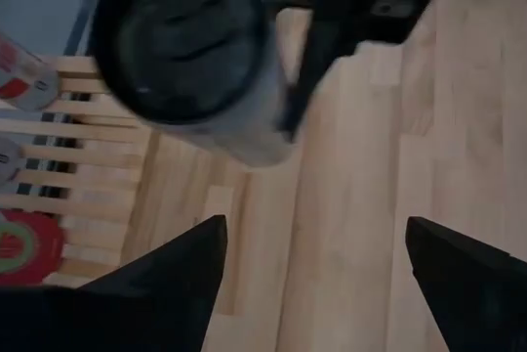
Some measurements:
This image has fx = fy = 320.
**Question:** Does the TCP fall short of the white can seen at x=20, y=78 after 7in along its heading? Yes or no?
**Answer:** Yes

**Question:** How should I move, left or right, to get my gripper in line with the white can seen at x=20, y=78? Answer in a sentence.
**Answer:** Relative to the end effector, the white can seen at x=20, y=78 falls on the left.

**Question:** Would the jaws have to travel up or down in the wrist-cam image to be aimed directly at the white can seen at x=20, y=78? Answer in a sentence.
**Answer:** Going by the hand-eye camera, the hand must shift toward the white can seen at x=20, y=78 up.

